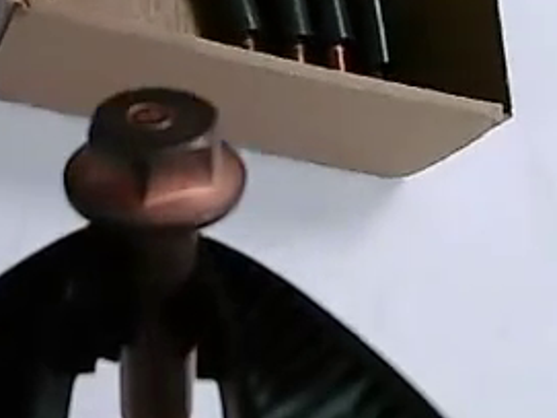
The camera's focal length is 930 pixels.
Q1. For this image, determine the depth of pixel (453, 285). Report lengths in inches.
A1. ~15.6 inches

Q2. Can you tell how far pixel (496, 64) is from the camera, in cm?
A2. ~37.1 centimeters

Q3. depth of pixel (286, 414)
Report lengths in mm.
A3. ~96 millimeters

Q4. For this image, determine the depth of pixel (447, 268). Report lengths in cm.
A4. ~39.8 centimeters

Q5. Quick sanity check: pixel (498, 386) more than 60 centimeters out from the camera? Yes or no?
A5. no

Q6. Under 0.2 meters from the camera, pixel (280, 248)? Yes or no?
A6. no

